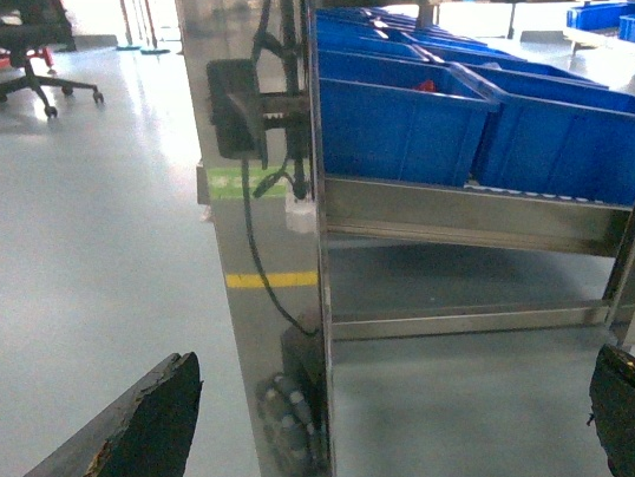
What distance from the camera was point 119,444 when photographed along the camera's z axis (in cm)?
7.2

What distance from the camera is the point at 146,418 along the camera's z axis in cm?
8.0

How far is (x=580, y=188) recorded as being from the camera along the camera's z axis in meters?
0.893

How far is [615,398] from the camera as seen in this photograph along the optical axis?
8.6 centimetres

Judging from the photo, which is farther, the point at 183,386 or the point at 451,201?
the point at 451,201

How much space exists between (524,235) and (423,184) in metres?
0.226

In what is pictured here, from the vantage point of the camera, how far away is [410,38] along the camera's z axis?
177.8cm

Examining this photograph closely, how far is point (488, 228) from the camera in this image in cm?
86.0

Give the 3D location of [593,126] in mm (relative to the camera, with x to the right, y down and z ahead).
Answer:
(499, -204, 829)

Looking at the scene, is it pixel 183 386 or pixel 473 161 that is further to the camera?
pixel 473 161

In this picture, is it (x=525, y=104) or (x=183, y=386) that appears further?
(x=525, y=104)

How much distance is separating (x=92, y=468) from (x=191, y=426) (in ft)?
0.107

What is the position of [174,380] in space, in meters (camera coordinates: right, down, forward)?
(-0.027, 0.027, 0.089)

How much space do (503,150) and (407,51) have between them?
2.383 feet

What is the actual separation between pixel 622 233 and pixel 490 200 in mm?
285

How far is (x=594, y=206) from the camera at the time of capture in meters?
0.838

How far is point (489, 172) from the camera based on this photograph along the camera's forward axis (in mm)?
870

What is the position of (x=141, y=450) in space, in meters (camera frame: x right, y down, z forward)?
(-0.029, 0.035, 0.078)

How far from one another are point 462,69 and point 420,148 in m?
0.291

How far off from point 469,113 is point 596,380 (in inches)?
30.72

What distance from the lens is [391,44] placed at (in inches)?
58.19
